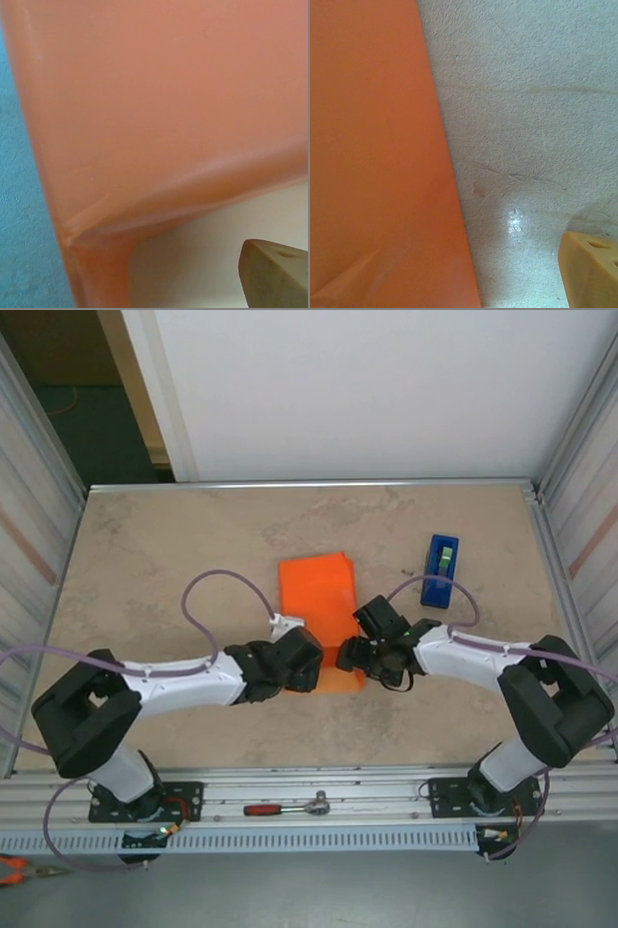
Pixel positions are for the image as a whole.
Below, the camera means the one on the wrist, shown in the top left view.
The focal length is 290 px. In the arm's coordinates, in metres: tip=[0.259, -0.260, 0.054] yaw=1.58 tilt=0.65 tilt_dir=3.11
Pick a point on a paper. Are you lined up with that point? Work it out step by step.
Paper: pixel (177, 82)
Going straight down, the gripper lands at: (111, 241)
Offset right in the image ≈ 0.031 m
Offset up in the image ≈ 0.075 m
Image right, in the arm's axes = (cos(yaw), sin(yaw)) = (cos(1.58), sin(1.58)) = (-0.009, 1.000)
Image up, in the arm's axes = (-sin(yaw), cos(yaw)) = (-1.000, -0.009)
Move = offset right * image right + offset up * image up = 0.031 * (-0.009, 1.000) + 0.075 * (-1.000, -0.009) = (-0.075, 0.030) m
New position = tip + move = (0.259, -0.260) + (-0.075, 0.030) = (0.184, -0.230) m
Length of the move = sqrt((-0.075)^2 + 0.030^2) = 0.081 m
Lined up (within 0.02 m)? 0.081 >= 0.02, so no
